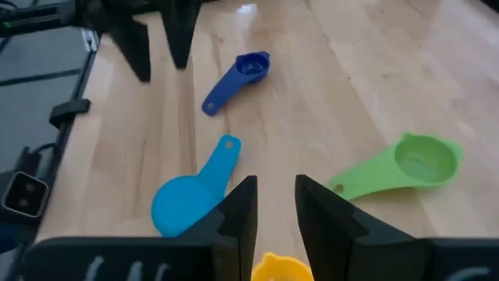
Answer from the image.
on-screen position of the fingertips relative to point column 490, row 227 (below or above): above
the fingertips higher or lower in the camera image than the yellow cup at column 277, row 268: higher
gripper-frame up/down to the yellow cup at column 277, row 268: down: 12.1 cm
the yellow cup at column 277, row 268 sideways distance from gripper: right: 1.3 cm
